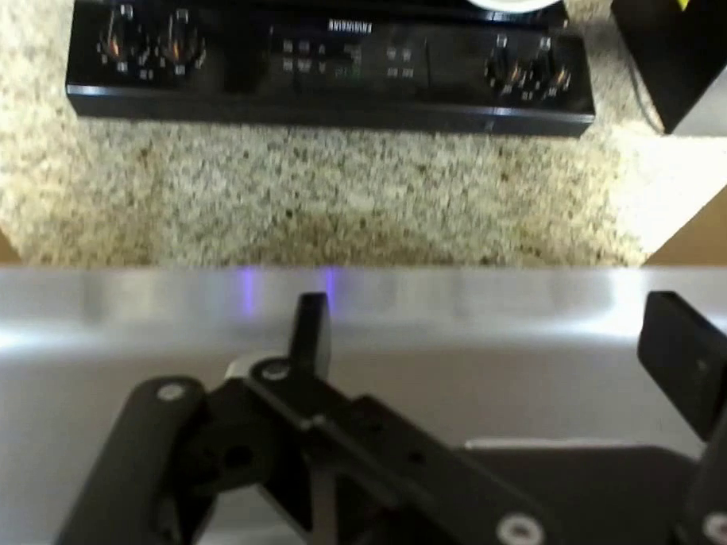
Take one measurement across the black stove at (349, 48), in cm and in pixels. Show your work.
Real size ≈ 77.6 cm
Opposite edges: (71, 37), (585, 58)
Size in the image = √((585 - 71)² + (58 - 37)²) = 514 px
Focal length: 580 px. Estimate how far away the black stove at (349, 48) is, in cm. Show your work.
Distance from the camera = focal length × real size / size in the image = 580 × 77.6 / 514 = 87.6 cm
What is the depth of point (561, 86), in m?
0.92
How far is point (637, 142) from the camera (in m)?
1.03
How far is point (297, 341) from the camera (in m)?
0.13
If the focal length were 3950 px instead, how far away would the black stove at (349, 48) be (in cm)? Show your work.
Distance from the camera = focal length × real size / size in the image = 3950 × 77.6 / 514 = 596.3 cm
